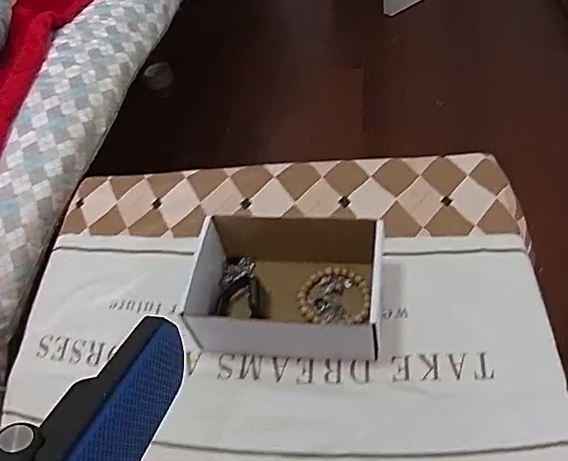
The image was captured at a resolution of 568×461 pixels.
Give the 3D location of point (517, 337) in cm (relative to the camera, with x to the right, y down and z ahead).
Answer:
(22.5, 11.1, 49.2)

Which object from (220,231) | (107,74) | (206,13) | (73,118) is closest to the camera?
(220,231)

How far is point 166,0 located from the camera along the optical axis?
1.17 metres

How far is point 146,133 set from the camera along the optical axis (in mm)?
1532

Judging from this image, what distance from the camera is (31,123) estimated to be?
81.5 centimetres

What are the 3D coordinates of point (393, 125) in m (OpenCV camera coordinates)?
(0.288, -0.278, 1.400)

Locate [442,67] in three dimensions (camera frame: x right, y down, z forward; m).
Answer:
(0.472, -0.493, 1.536)

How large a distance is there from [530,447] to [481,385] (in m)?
0.08

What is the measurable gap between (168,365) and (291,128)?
54.03 inches

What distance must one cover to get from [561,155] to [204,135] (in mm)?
961

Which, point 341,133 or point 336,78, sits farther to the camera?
point 336,78

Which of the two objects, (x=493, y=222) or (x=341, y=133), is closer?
(x=493, y=222)

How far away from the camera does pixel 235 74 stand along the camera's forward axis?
1660 mm

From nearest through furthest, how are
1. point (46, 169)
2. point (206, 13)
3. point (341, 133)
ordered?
point (46, 169) → point (341, 133) → point (206, 13)

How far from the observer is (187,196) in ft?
2.25

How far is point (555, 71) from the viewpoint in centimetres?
146.3

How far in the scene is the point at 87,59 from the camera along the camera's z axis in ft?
3.07

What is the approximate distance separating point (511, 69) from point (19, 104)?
1.36 meters

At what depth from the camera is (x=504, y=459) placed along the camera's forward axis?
0.42 meters

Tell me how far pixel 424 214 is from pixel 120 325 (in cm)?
36.9

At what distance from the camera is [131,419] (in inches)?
3.76

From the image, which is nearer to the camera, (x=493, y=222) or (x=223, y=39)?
(x=493, y=222)

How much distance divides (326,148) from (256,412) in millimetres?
974
